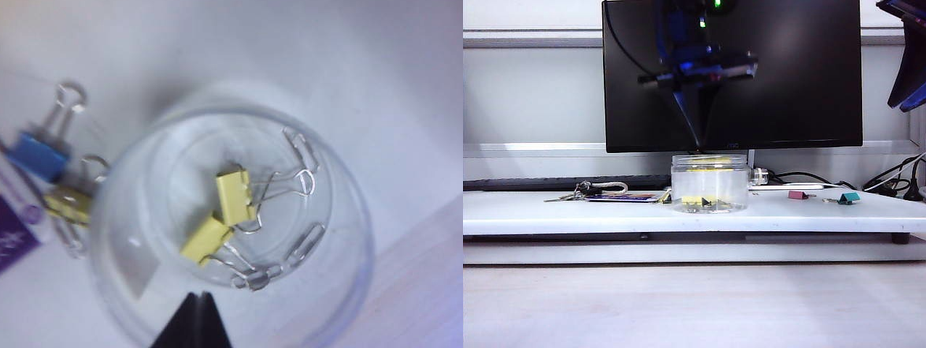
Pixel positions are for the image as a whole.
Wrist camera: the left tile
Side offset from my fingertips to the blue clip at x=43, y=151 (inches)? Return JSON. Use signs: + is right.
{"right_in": -3.5}
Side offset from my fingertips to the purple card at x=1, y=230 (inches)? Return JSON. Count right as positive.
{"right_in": -4.6}
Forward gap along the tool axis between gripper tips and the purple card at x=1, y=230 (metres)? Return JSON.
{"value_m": 0.082}
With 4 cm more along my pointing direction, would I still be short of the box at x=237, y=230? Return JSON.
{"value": true}
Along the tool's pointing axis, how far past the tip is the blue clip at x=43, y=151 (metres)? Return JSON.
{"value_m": 0.094}
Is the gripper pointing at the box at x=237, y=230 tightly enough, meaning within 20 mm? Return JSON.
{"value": false}
